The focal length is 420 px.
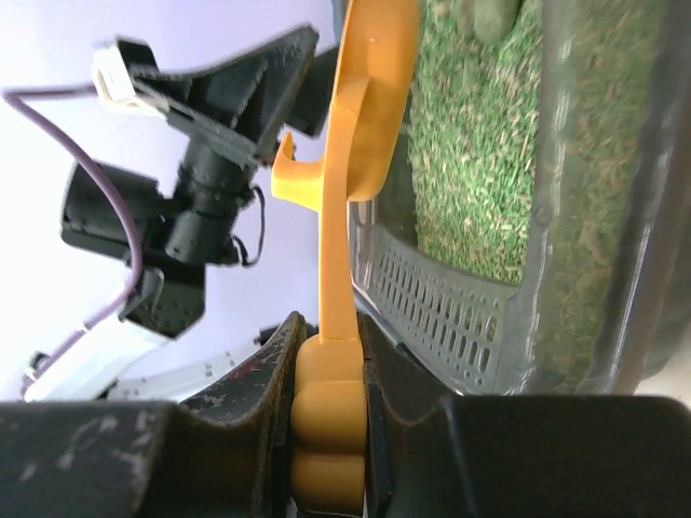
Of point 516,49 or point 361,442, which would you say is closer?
point 361,442

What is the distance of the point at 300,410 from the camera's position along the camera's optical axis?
9.0cm

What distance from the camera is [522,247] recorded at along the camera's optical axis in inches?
9.70

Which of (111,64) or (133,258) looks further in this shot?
(133,258)

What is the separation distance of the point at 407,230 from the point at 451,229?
0.061 m

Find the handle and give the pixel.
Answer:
[337,270]

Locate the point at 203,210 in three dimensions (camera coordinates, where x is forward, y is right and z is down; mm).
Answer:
(335, -112, -41)

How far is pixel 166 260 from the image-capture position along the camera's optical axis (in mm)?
357

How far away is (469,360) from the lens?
21.1 centimetres

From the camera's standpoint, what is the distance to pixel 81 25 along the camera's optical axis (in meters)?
0.640

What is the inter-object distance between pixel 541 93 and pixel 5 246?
2.751 ft

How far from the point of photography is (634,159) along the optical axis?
130 millimetres

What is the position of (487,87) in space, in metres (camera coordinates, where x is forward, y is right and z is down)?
(0.260, 0.088, -0.108)

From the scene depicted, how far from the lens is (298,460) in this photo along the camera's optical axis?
8.8cm

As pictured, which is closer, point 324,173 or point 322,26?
point 324,173

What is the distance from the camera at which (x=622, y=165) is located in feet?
0.429

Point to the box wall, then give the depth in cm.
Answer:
(605, 216), 13.5 cm

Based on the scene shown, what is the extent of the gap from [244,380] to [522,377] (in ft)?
0.375

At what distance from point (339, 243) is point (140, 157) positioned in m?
0.693
